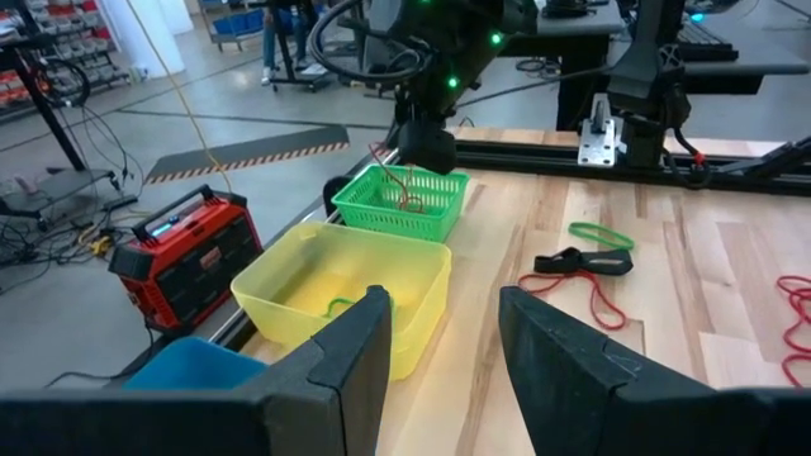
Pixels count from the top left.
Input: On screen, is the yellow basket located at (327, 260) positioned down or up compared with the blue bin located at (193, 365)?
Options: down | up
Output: up
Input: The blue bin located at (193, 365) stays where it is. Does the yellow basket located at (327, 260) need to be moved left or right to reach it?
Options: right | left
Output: left
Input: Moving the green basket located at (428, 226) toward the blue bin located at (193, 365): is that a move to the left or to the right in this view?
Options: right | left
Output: left
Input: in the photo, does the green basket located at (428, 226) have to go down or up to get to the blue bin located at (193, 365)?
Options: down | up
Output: down
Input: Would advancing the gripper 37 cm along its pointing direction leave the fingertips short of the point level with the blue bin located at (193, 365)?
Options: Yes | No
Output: No
